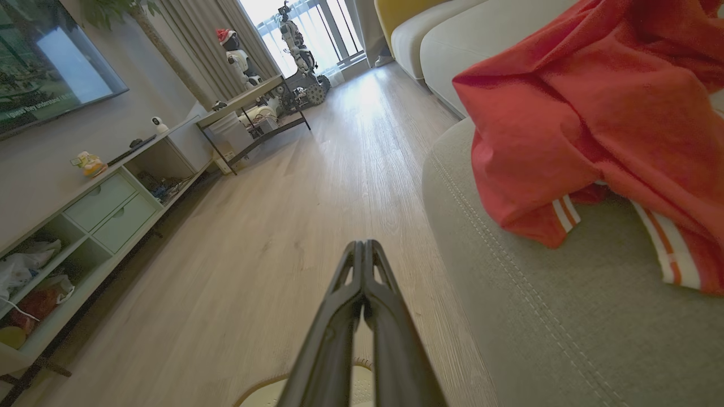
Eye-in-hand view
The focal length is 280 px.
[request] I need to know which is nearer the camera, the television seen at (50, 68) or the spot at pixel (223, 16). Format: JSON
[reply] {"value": "television seen at (50, 68)"}
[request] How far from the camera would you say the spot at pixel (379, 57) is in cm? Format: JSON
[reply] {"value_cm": 289}
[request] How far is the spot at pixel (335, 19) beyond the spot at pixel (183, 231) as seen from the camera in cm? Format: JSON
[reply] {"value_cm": 145}
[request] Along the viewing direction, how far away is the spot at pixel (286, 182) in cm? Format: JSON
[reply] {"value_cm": 158}
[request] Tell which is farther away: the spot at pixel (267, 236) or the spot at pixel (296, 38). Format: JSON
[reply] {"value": "spot at pixel (296, 38)"}
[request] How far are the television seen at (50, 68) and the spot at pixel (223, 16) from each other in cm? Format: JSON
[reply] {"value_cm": 181}
